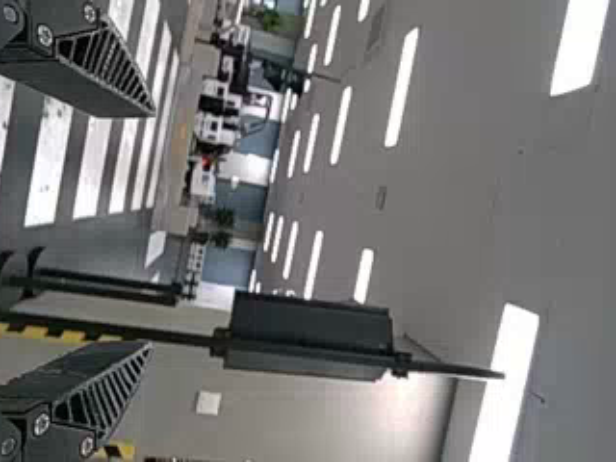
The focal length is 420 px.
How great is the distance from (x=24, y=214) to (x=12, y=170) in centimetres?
29.2

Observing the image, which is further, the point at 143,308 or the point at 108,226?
the point at 108,226

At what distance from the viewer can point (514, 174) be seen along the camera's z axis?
244.3 centimetres

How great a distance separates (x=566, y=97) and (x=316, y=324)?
1.73 meters

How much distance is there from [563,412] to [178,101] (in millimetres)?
6145

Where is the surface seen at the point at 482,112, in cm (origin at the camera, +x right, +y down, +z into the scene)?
(119.5, -81.5, 286.0)

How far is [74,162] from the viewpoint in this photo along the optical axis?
2.73m

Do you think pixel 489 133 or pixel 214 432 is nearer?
pixel 214 432

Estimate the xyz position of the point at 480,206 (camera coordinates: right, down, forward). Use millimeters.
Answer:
(1118, -157, 2715)

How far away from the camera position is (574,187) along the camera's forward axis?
200.4 centimetres

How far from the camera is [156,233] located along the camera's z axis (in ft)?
21.14

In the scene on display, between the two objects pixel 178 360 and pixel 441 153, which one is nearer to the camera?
pixel 178 360

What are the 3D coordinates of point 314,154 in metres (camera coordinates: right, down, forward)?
(0.125, -1.455, 7.968)

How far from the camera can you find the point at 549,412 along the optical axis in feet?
6.29

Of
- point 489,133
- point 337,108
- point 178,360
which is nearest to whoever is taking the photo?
point 178,360

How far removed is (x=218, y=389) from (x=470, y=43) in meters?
3.02

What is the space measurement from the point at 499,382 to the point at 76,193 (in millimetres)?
2919

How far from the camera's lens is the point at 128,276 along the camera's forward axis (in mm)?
4976

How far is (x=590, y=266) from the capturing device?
1852 mm

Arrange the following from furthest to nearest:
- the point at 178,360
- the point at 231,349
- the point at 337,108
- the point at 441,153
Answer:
the point at 337,108, the point at 441,153, the point at 178,360, the point at 231,349

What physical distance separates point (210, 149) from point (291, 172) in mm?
1969

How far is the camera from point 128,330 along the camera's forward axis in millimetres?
1549

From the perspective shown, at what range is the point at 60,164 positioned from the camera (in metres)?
2.51
